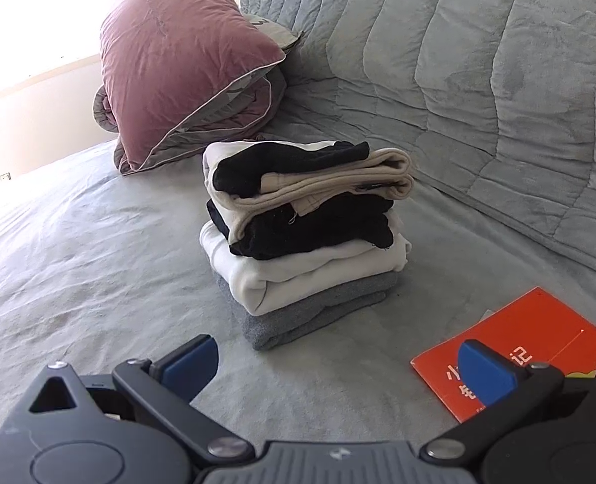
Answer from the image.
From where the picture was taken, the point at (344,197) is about 12 in away.
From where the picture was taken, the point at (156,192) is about 25 in away.
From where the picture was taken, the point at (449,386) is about 8 in away.
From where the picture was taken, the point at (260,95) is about 36 in away.
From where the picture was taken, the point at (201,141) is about 35 in away.
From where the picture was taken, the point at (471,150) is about 18 in away.
